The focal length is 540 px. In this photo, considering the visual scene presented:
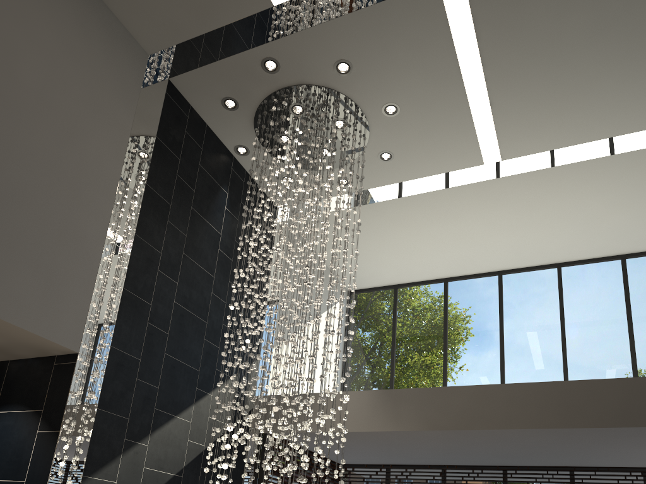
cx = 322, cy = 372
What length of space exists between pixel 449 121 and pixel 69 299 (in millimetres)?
4276

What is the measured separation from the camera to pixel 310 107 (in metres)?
5.81

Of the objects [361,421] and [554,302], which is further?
[554,302]

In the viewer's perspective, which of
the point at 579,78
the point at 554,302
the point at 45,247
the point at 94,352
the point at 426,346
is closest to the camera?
the point at 45,247

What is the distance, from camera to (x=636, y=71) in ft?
16.7

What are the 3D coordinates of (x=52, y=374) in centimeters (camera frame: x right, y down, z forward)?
(-221, 1, 443)

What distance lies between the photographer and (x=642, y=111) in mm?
5520

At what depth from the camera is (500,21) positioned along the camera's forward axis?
4729 millimetres

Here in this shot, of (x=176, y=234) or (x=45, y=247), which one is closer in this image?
(x=45, y=247)

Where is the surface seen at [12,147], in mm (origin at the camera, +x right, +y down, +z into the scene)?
(-2260, -1641, 3957)

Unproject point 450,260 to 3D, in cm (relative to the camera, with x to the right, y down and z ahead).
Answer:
(200, -176, 856)

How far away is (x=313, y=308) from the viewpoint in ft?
27.7

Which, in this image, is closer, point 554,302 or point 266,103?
point 266,103

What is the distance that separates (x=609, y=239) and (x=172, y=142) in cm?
598

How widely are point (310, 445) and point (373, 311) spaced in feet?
10.2

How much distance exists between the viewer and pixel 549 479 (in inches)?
291

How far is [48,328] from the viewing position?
4.14m

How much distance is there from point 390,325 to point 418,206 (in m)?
2.43

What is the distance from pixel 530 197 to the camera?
6.94 meters

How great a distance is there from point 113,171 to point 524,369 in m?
6.10

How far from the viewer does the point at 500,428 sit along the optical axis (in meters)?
5.68

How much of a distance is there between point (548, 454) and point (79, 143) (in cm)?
601

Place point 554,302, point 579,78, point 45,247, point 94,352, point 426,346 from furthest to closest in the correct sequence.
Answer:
point 426,346, point 554,302, point 579,78, point 94,352, point 45,247
